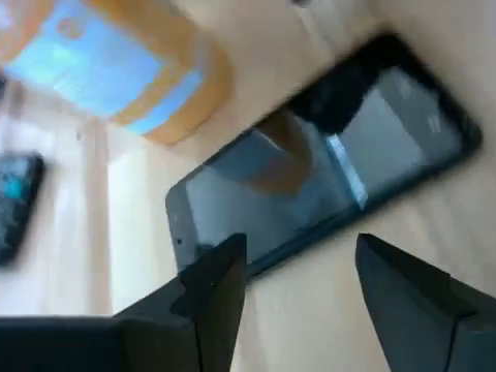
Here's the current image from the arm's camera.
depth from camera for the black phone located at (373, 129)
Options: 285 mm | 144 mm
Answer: 144 mm
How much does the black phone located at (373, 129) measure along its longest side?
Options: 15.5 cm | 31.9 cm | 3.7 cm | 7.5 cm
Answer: 15.5 cm
